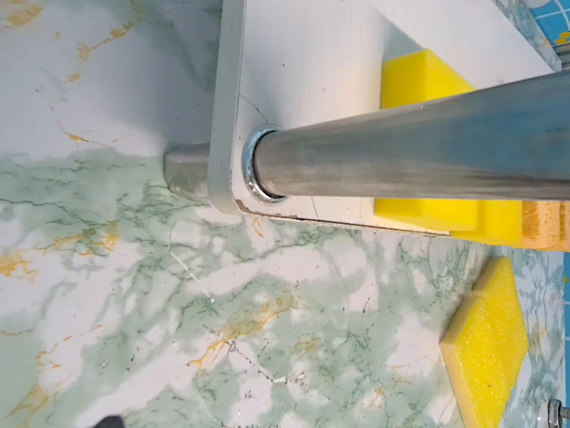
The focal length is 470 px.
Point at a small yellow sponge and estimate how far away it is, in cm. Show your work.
Pixel: (483, 344)
Opposite edges: (459, 409), (513, 273)
Size in the image = √((513 − 459)² + (409 − 273)²) = 146 px
Actual size ≈ 15.7 cm
Depth = focal length × actual size ÷ size in the image = 470 × 15.7 ÷ 146 = 50.5 cm
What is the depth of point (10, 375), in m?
0.175
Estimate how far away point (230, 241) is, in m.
0.258
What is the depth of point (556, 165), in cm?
12.0
